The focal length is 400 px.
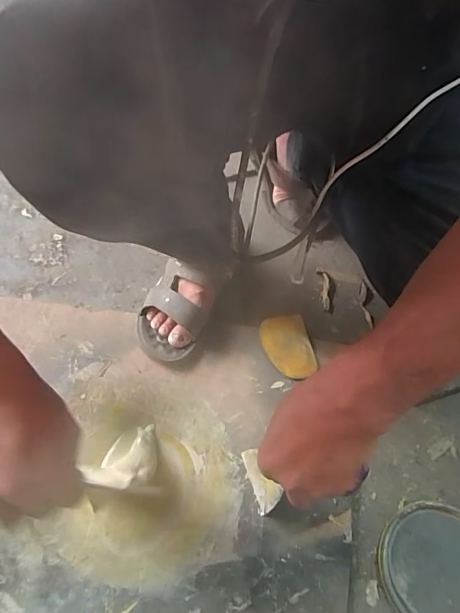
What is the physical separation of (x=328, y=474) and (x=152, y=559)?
267mm

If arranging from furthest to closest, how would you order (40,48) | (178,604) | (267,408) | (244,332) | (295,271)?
(295,271) → (244,332) → (267,408) → (178,604) → (40,48)

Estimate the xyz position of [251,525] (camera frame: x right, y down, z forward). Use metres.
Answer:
(0.025, 0.258, 0.440)

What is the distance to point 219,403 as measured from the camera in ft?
1.702

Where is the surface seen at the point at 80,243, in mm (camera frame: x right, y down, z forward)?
(-236, -95, 661)

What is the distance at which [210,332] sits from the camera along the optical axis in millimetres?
577

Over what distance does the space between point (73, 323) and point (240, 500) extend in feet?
1.112

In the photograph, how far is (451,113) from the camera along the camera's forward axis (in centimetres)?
40.1

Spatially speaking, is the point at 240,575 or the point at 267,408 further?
the point at 267,408

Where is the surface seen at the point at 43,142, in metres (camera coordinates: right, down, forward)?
(-0.115, -0.100, 0.266)

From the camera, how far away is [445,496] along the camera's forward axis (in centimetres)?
45.7

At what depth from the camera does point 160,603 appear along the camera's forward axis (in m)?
0.402

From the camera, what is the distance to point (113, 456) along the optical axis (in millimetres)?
482

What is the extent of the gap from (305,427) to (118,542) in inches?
11.64

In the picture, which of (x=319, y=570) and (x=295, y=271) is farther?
(x=295, y=271)

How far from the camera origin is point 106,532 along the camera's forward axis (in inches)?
17.22

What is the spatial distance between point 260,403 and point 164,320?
0.177 meters

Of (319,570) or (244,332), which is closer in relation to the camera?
(319,570)

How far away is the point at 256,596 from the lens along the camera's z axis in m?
0.404

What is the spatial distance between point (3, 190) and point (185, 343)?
1.439 ft

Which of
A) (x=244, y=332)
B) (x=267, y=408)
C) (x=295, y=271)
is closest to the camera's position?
(x=267, y=408)

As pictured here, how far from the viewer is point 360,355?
26.0cm

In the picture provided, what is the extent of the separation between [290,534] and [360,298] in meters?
0.352
